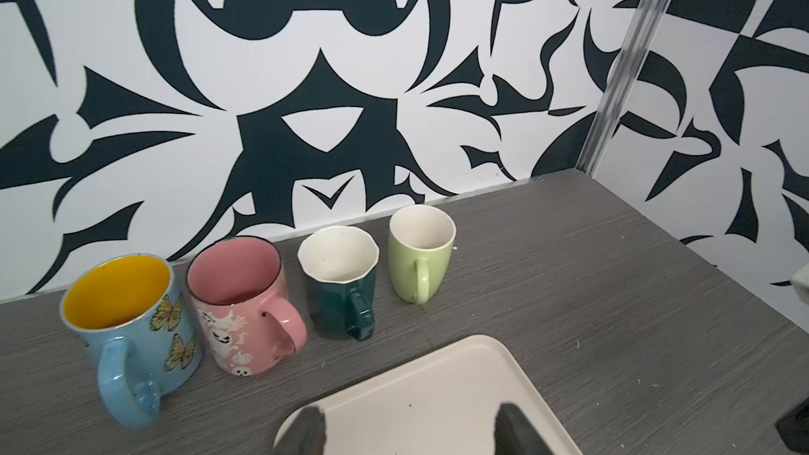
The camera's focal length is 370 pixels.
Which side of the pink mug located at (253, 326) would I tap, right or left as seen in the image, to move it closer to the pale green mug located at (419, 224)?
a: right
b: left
b
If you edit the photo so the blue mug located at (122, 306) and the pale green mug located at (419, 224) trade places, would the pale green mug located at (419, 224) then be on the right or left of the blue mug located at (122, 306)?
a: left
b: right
a
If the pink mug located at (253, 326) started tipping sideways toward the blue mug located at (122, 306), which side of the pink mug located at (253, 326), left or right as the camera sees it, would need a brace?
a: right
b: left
b
